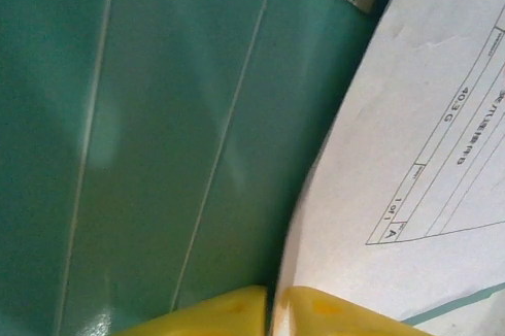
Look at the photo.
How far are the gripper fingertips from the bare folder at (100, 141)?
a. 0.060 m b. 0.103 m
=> a
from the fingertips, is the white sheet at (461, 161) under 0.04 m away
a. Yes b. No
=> b
